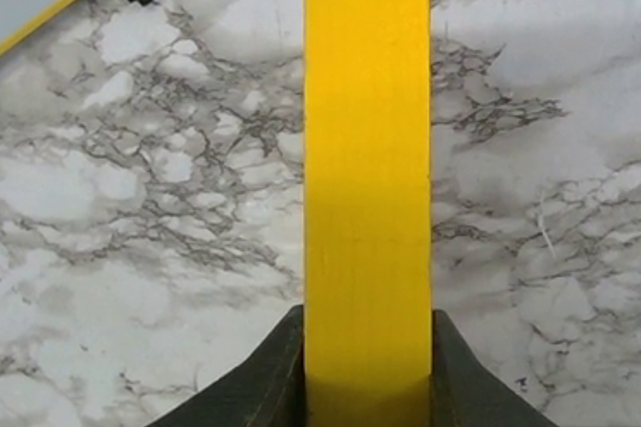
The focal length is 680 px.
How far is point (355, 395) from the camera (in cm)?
11.4
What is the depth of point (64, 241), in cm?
46.5
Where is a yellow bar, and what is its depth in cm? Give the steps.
Position in the image: (369, 293)
Edge pixels: (305, 228), (429, 228)
Span in pixels = 429 − 305 = 124 px
True span ≈ 2.1 cm
Distance = focal length × true span / span in pixels = 680 × 2.1 / 124 = 11.5 cm
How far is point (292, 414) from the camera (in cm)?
10.4
